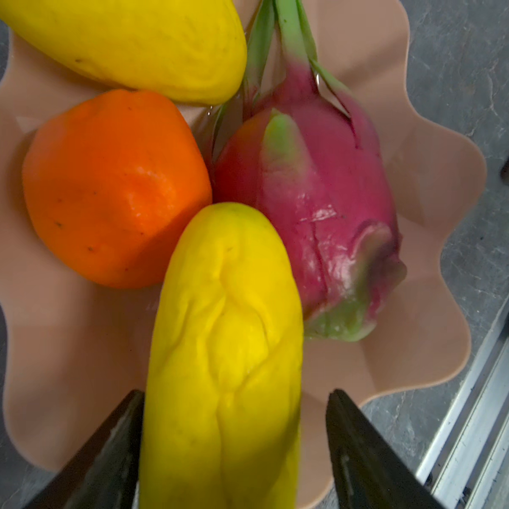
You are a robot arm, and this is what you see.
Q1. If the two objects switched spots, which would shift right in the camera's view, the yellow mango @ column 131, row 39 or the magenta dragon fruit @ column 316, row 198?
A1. the yellow mango

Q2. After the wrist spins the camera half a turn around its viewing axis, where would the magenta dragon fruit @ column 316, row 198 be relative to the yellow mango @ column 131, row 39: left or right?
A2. left

